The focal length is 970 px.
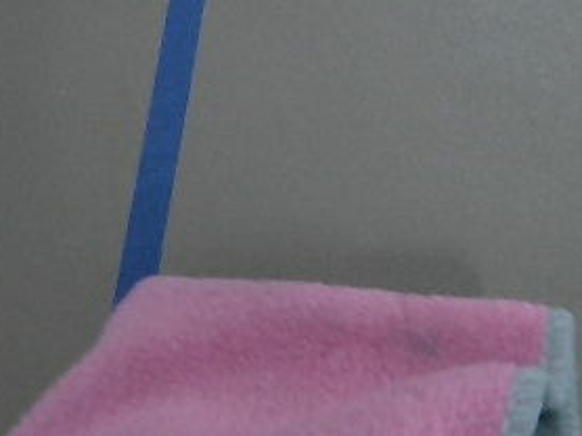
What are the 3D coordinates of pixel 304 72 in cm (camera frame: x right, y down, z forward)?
(0.4, -4.0, 26.3)

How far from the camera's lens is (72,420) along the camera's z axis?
0.619ft

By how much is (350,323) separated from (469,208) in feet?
0.24

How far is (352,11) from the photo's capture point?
0.27 m

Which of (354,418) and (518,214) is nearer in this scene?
(354,418)

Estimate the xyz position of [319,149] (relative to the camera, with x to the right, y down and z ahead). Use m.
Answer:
(0.008, -0.018, 0.259)

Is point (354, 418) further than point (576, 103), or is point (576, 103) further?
point (576, 103)

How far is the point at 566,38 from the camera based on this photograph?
270mm

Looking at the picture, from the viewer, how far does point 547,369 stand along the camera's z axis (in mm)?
200

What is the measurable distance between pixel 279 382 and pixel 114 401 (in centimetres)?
3.2

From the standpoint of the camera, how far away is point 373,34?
26.7 cm

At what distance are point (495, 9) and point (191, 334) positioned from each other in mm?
135

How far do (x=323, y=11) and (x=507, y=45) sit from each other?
0.173 ft

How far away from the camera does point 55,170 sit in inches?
9.99

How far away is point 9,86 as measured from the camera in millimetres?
257

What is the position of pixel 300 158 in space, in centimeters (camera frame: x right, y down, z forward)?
(0.3, -1.6, 25.8)

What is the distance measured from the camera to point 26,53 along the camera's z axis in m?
0.26

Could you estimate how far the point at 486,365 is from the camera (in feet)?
0.63

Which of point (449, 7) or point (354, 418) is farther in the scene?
point (449, 7)

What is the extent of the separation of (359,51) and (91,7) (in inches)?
2.96

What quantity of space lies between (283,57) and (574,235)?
0.09 meters
